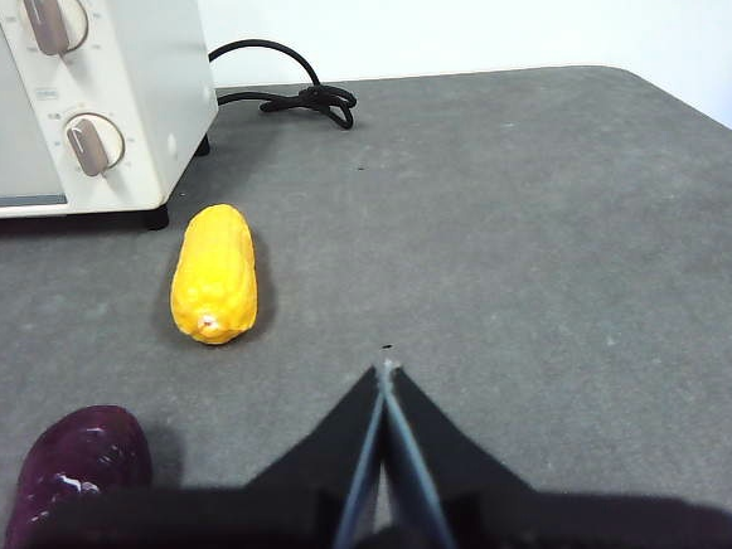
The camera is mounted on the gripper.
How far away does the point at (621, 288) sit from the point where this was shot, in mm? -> 349
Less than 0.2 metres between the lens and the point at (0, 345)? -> no
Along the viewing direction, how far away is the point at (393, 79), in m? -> 0.753
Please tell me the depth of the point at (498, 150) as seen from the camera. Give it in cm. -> 54.0
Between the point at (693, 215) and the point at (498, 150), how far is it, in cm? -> 18.6
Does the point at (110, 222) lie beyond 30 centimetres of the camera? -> yes
